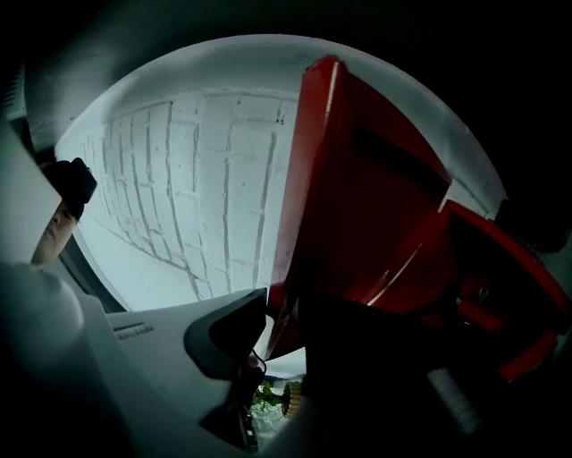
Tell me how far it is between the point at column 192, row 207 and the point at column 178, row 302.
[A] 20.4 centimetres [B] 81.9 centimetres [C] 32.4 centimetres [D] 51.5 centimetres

[D]

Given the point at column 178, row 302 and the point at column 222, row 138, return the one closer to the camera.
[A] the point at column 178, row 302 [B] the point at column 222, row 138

[B]

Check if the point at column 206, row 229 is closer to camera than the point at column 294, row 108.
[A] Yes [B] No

[B]

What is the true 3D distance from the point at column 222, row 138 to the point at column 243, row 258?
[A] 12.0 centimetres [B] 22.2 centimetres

[B]

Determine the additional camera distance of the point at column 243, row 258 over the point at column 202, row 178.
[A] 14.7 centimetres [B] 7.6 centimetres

[B]

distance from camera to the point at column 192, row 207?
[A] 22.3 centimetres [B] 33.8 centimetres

[A]

